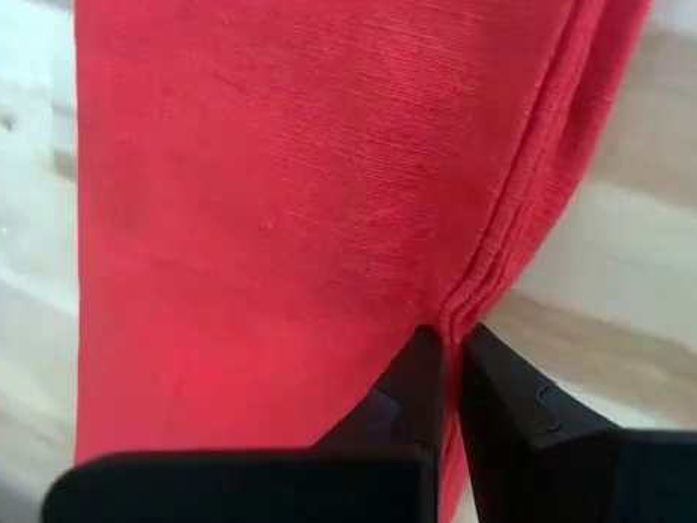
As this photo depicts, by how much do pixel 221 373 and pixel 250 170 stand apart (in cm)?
5.4

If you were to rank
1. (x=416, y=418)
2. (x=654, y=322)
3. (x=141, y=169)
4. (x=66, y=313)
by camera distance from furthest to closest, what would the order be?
(x=66, y=313), (x=141, y=169), (x=654, y=322), (x=416, y=418)

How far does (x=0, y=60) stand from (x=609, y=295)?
0.146m

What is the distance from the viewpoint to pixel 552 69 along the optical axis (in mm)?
72

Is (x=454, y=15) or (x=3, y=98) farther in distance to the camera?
(x=3, y=98)

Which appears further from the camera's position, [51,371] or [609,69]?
[51,371]

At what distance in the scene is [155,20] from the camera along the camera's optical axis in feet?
0.328

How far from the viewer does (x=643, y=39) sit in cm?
7.2

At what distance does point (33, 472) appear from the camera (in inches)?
7.25

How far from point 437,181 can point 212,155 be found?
0.160 ft

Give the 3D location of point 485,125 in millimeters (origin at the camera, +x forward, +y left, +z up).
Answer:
(79, -23, 23)

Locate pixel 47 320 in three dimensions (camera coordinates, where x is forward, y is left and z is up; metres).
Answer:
(0.151, 0.087, -0.017)

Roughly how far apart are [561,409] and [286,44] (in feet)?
0.251

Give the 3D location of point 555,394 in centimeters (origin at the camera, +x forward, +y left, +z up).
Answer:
(6.7, -3.0, -1.9)

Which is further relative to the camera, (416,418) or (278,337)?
(278,337)

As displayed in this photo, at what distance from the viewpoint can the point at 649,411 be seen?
0.305 feet

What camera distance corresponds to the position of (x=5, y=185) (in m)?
0.137

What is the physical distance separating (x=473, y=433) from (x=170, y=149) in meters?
0.085

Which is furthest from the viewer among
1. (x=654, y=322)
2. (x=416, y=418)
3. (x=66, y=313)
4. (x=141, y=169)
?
(x=66, y=313)

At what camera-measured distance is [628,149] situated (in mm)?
79

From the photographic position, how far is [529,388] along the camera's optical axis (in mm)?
70

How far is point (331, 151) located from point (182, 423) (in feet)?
0.294

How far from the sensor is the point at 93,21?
4.22 inches
